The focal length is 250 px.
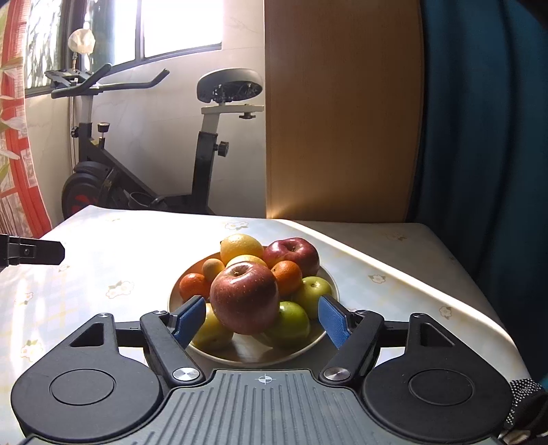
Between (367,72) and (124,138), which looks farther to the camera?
(124,138)

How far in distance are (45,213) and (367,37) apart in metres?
1.111

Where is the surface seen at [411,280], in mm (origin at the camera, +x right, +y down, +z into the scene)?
(212, 57, 318)

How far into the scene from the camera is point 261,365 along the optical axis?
20.7cm

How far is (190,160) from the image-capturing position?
1.101 metres

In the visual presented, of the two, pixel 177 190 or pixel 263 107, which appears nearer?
pixel 263 107

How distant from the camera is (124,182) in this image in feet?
2.932

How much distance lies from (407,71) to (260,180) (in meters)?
0.807

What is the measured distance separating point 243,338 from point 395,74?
1.626 feet

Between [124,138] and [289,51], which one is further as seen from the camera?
[124,138]

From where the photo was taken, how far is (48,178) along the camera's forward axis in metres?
0.949

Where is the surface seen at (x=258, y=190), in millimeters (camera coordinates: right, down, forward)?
(-18, -219, 1118)

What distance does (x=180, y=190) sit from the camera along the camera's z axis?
1.177 metres

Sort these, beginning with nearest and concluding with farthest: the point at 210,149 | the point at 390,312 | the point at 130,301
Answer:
the point at 390,312 → the point at 130,301 → the point at 210,149

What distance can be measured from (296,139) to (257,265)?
0.321 metres

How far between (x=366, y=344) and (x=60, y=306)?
1.281 ft

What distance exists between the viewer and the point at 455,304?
0.870 feet

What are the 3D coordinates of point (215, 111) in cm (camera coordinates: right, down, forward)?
(-14.8, -40.4, 72.1)

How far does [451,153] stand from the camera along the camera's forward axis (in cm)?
37.4

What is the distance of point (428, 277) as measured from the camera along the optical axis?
32.4 centimetres

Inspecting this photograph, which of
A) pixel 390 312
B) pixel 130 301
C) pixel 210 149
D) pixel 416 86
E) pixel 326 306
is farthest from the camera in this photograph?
pixel 210 149

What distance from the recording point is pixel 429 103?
1.191ft

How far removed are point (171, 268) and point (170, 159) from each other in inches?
35.83
